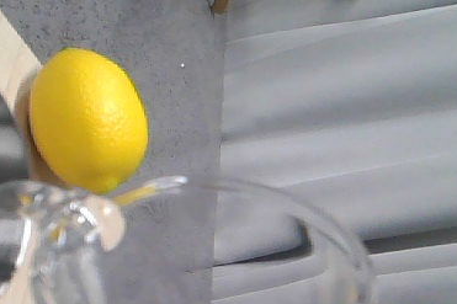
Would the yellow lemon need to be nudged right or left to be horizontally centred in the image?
right

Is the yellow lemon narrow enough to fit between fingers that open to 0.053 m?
no

